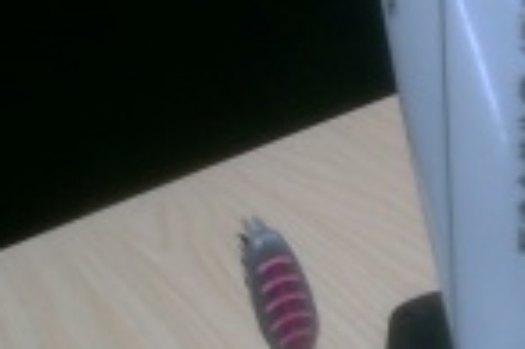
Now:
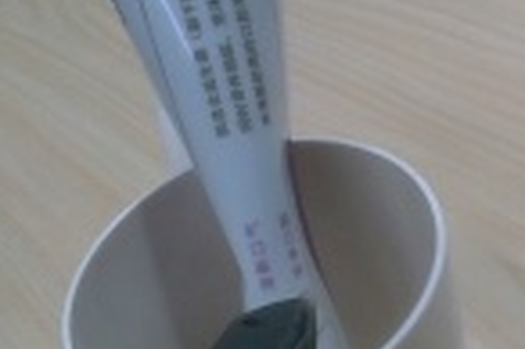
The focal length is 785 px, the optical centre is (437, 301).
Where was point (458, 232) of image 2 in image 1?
out of view
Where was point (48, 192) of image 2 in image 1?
out of view
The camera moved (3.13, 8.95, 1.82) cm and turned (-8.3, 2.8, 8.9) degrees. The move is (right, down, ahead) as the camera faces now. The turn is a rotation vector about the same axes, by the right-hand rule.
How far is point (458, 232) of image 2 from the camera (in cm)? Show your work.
Match in image 1: out of view, so can't triangulate
Depth ≈ 28.8 cm
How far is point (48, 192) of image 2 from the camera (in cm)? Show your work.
Match in image 1: out of view, so can't triangulate
Depth ≈ 34.6 cm
